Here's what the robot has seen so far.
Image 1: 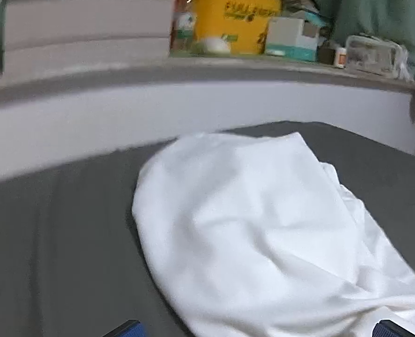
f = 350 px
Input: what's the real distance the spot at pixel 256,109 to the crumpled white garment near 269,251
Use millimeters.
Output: 579 mm
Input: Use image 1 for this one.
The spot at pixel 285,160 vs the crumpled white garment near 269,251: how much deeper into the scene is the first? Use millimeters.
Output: 119 mm
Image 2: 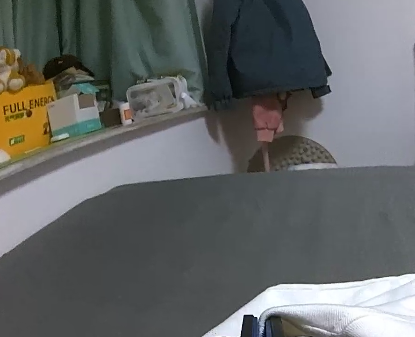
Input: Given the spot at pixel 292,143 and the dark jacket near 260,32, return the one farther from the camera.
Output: the spot at pixel 292,143
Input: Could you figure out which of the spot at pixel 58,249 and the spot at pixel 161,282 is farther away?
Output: the spot at pixel 58,249
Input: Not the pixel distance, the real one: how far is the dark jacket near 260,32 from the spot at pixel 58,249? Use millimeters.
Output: 1216 mm
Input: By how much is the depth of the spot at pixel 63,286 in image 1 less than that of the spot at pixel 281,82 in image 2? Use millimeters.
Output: 1137 mm
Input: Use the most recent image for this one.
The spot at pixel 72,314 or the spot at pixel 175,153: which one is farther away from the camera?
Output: the spot at pixel 175,153
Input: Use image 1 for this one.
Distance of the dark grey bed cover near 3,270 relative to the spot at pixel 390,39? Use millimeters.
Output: 1501 mm
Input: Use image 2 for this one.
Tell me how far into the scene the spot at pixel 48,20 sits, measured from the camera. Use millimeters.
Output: 1530 mm
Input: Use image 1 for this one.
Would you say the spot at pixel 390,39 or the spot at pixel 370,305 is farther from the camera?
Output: the spot at pixel 390,39
